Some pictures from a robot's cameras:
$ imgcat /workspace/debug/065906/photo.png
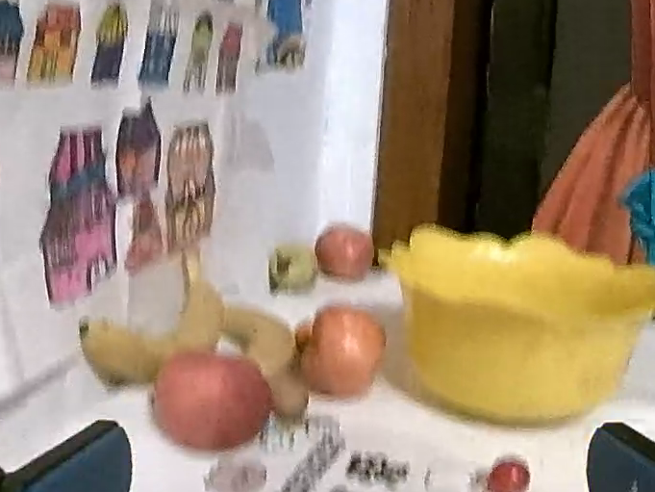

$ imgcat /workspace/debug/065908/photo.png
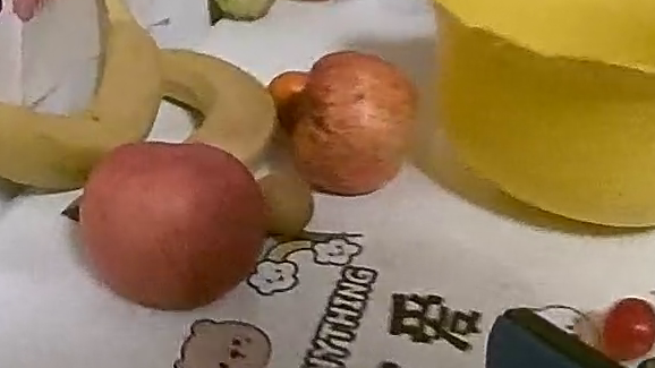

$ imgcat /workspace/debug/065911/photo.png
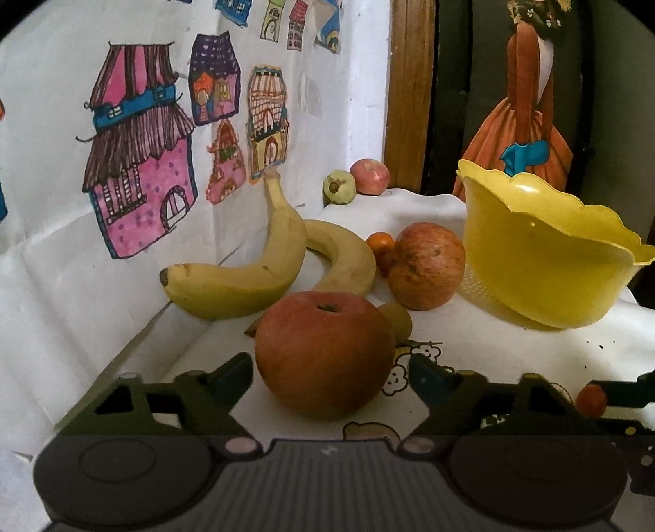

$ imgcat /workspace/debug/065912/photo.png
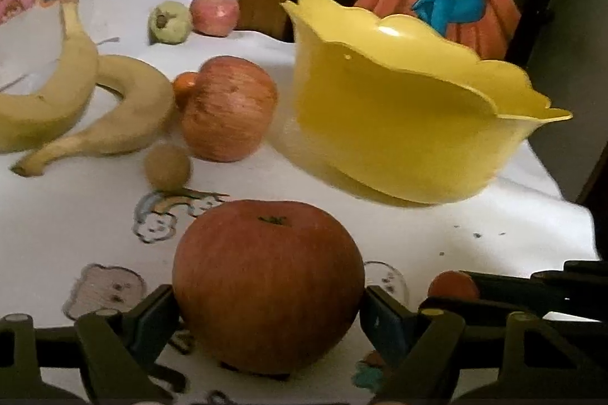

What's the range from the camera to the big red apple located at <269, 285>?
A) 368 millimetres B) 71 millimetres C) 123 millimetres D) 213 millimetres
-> C
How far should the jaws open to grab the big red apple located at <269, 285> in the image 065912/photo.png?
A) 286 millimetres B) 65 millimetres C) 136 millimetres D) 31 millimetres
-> B
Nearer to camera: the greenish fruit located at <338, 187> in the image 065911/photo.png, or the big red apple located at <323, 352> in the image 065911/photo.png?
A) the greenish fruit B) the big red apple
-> B
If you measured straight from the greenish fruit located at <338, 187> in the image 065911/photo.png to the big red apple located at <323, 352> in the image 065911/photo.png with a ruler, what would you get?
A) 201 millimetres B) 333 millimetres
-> B
